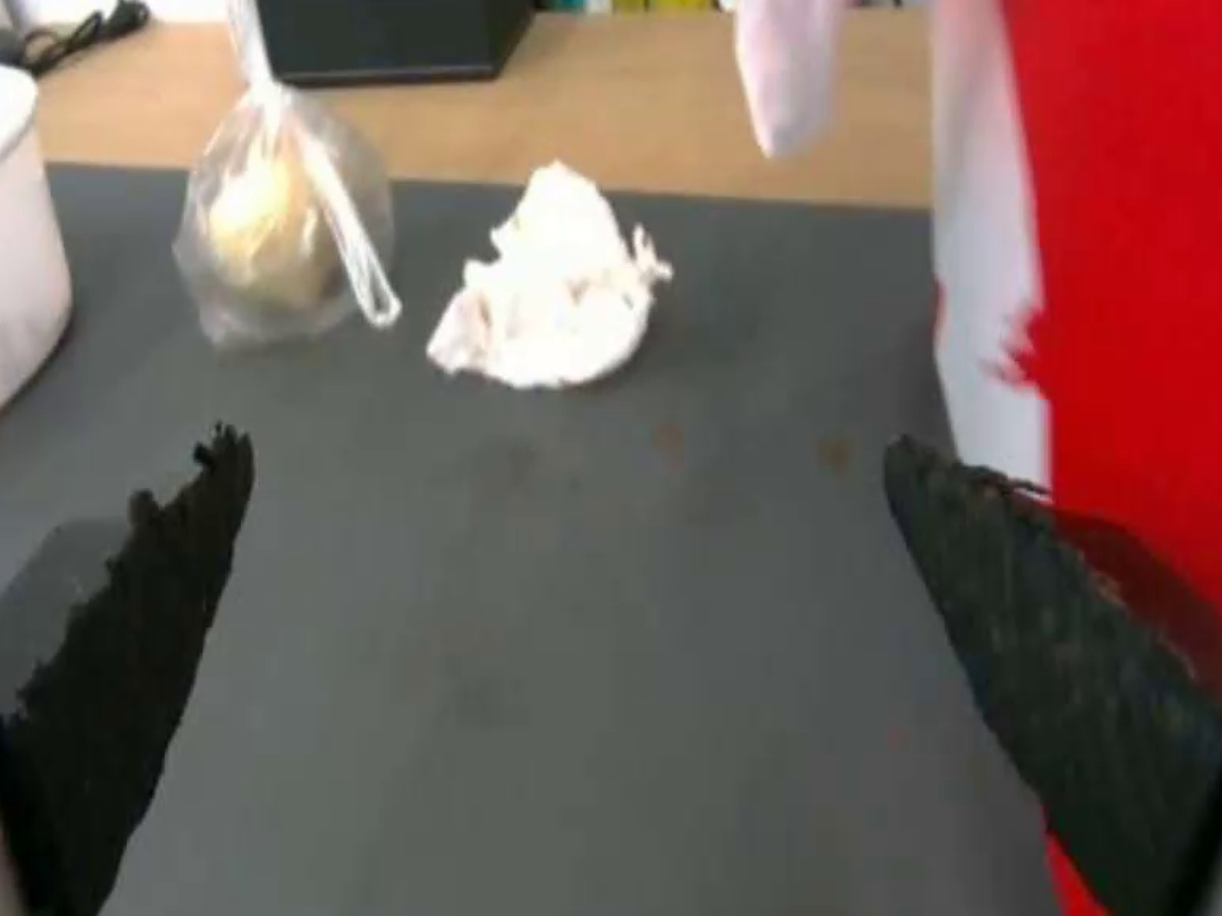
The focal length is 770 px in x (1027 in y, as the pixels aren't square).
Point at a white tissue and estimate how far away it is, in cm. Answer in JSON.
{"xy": [552, 314], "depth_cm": 36.3}
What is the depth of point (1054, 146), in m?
0.13
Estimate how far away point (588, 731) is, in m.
0.25
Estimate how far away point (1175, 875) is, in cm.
7.5
